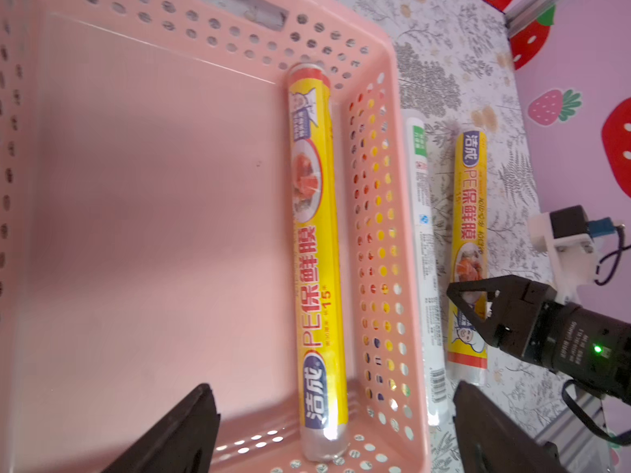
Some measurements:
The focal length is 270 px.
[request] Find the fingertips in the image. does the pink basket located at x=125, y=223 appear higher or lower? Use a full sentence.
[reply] In the image, the pink basket located at x=125, y=223 appears higher than the fingertips.
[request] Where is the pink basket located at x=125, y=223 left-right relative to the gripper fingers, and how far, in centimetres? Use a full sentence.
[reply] Measured sideways from the fingers, the position of the pink basket located at x=125, y=223 is 14.8 cm left.
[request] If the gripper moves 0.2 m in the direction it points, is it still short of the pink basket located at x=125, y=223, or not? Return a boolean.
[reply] false
